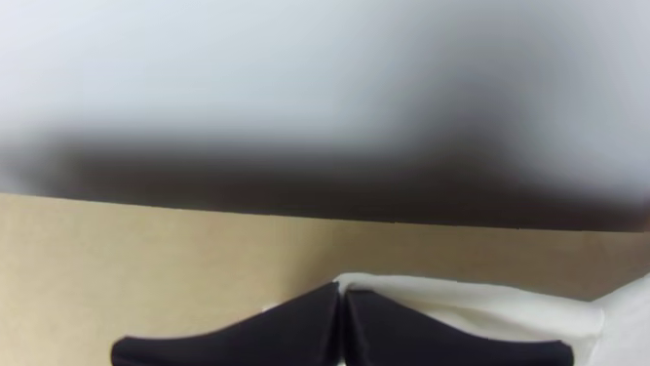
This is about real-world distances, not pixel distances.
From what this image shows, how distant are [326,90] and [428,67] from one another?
82 millimetres

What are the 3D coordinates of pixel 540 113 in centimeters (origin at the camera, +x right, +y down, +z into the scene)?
(21.1, -7.2, 27.8)

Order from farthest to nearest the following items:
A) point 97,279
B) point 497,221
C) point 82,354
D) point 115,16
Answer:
1. point 497,221
2. point 115,16
3. point 97,279
4. point 82,354

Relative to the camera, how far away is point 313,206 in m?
0.406

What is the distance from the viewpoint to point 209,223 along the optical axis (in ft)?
0.622

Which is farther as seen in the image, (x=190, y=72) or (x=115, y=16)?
(x=190, y=72)

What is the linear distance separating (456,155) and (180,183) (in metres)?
0.304

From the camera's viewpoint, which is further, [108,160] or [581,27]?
[108,160]

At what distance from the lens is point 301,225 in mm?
202

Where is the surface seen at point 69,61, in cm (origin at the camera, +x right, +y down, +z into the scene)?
(-21.3, -10.4, 20.7)

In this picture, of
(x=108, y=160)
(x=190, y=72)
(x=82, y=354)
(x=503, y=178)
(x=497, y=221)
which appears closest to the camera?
(x=82, y=354)

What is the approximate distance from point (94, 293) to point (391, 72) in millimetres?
253

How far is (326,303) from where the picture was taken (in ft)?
0.257

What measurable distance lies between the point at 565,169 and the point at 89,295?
1.646ft

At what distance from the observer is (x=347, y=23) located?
0.212 metres

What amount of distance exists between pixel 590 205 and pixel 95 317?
2.158ft

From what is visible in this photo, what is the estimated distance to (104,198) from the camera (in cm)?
37.4

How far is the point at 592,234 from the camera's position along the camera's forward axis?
261mm

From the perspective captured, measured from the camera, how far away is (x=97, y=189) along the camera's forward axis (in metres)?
0.356

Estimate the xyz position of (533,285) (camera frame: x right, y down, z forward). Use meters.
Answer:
(0.160, 0.077, 0.213)

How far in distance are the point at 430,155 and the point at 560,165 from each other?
191 mm

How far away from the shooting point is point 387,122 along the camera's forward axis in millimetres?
295

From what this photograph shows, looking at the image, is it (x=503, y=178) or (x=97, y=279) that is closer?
(x=97, y=279)
